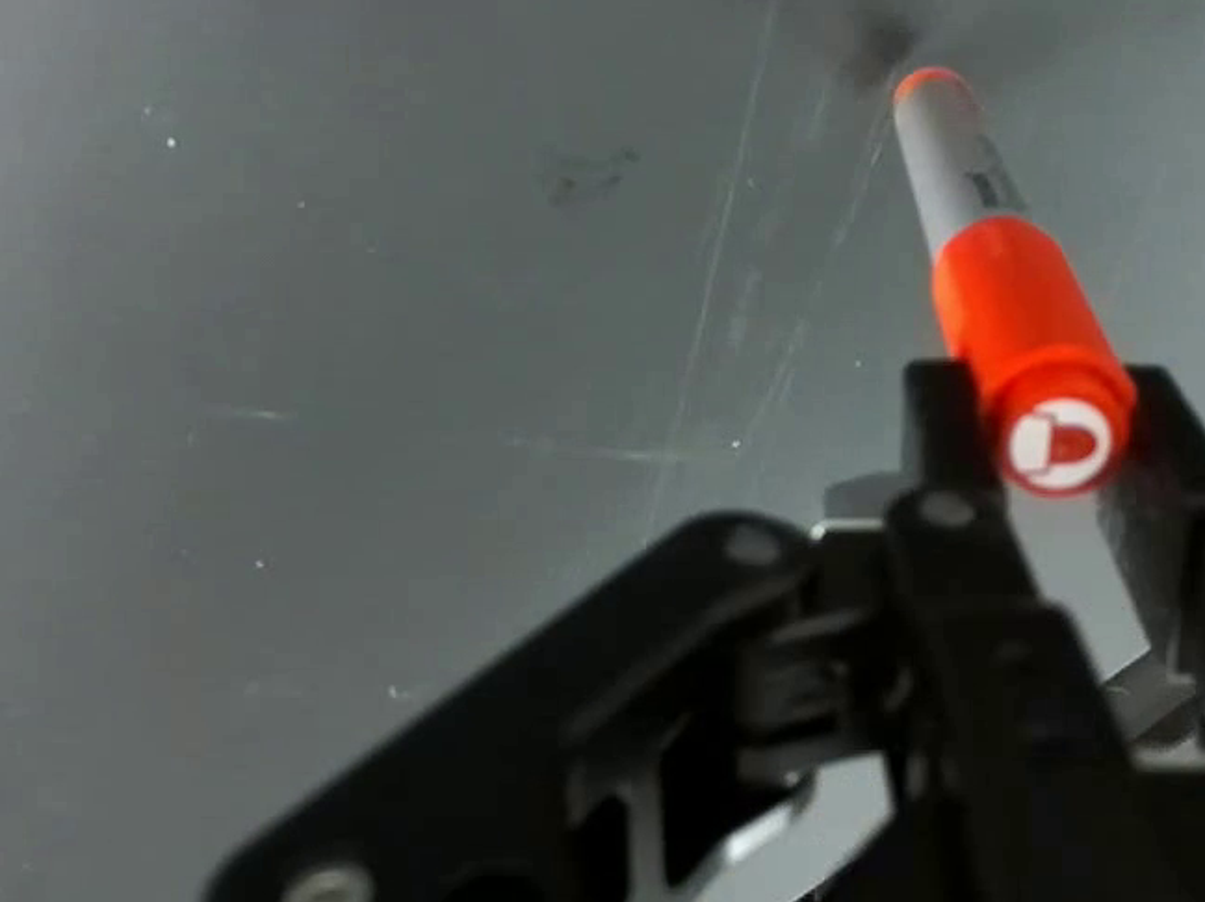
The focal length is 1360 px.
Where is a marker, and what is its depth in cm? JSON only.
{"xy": [1012, 312], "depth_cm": 16.7}
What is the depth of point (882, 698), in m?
0.12
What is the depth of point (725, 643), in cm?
11.0
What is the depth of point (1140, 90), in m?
0.31
